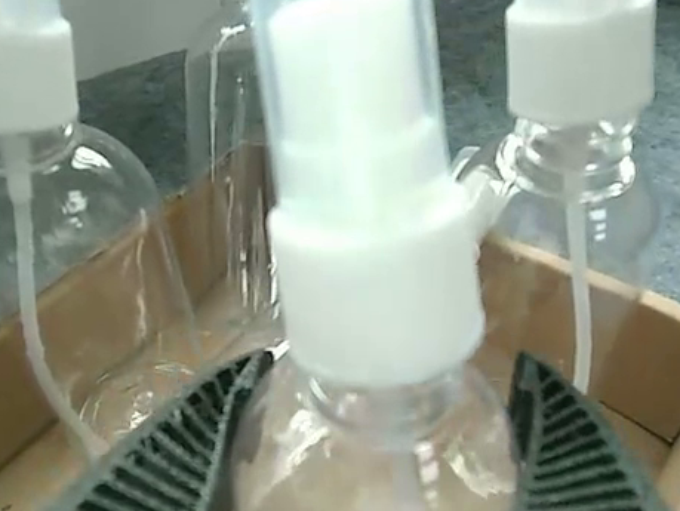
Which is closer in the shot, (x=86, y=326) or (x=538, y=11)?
(x=538, y=11)

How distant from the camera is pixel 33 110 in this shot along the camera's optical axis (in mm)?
116

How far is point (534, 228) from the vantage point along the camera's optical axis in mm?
134

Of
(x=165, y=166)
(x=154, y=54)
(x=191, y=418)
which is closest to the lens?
(x=191, y=418)

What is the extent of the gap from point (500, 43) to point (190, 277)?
22.1 cm

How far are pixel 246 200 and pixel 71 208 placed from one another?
7.1 centimetres

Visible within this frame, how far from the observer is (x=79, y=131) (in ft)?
0.421

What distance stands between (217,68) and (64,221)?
0.073 m

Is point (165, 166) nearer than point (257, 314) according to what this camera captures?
No

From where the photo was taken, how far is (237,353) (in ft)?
0.688

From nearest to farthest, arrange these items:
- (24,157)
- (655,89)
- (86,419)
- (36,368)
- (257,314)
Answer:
(24,157) < (36,368) < (86,419) < (257,314) < (655,89)

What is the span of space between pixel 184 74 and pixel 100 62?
0.045 meters

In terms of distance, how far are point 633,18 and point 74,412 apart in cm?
15.7

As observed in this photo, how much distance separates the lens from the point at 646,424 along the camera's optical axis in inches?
7.32

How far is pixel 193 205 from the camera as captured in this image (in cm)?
21.7

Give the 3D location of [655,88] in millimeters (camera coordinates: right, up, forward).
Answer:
(150, 80, 317)

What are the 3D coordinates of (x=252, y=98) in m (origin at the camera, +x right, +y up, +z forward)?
(-0.025, 0.045, 0.188)

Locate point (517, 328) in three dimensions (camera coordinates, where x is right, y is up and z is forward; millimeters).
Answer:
(48, -19, 179)

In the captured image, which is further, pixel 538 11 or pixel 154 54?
pixel 154 54

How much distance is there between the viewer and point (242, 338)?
0.213m

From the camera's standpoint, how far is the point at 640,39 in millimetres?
104

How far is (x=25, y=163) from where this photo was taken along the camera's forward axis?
0.408ft

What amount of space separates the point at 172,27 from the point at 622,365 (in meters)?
0.279
